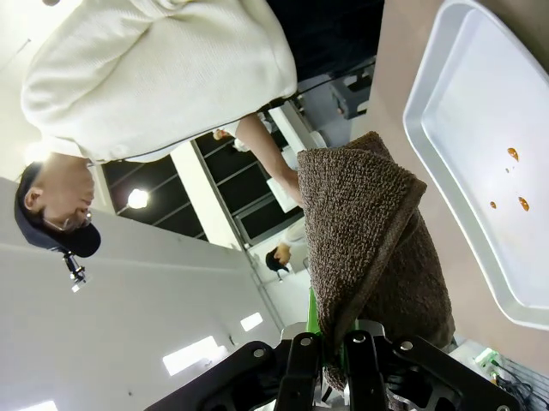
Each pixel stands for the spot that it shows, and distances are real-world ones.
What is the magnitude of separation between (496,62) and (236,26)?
39.1 cm

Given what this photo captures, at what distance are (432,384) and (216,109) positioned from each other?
579 mm

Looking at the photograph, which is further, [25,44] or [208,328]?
[208,328]

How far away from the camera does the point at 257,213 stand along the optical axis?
5.950 m

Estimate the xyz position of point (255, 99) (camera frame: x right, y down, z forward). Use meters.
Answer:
(-0.030, -0.225, 0.589)

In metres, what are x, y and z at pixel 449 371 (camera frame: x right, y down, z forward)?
(0.055, 0.048, 0.076)

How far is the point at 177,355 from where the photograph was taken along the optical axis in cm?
254.7

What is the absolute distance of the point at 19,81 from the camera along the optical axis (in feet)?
7.486

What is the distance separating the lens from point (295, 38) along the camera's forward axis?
51.2cm

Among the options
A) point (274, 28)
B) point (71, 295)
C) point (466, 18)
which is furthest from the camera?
point (71, 295)

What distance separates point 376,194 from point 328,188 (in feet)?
0.066

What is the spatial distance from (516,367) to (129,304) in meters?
2.595

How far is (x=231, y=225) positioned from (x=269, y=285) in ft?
4.481

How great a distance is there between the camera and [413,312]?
0.131 meters

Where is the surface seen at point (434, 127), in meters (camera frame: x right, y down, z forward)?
(0.234, -0.124, 0.394)

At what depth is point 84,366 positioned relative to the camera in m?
1.568

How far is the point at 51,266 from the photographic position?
1.757 m

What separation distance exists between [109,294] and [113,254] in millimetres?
442

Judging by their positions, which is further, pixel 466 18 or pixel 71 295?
pixel 71 295

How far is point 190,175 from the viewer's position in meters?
5.778

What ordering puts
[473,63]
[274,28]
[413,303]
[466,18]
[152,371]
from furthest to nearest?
[152,371], [274,28], [473,63], [466,18], [413,303]

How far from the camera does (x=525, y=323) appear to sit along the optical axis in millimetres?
303
